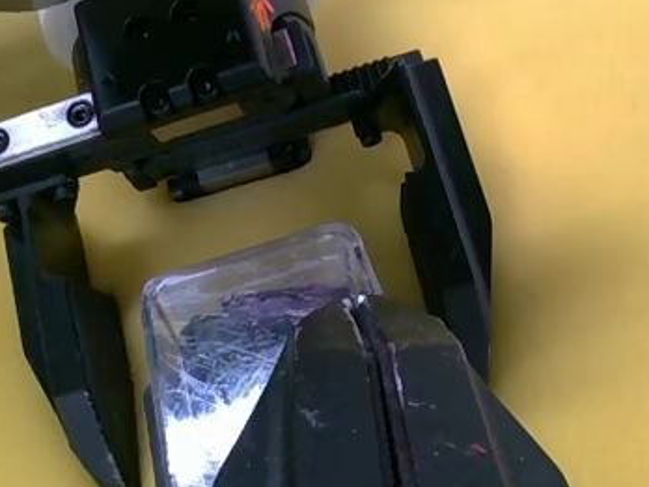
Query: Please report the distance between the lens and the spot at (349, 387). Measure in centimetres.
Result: Around 7.0 cm.
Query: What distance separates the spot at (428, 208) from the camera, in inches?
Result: Its depth is about 5.4 in.
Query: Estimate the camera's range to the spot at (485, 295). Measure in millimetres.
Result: I'd say 128 mm.
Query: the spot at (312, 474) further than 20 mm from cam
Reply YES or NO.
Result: YES
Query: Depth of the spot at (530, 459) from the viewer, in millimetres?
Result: Roughly 67 mm from the viewpoint.
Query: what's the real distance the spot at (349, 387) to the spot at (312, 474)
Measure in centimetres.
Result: I get 1.2 cm.
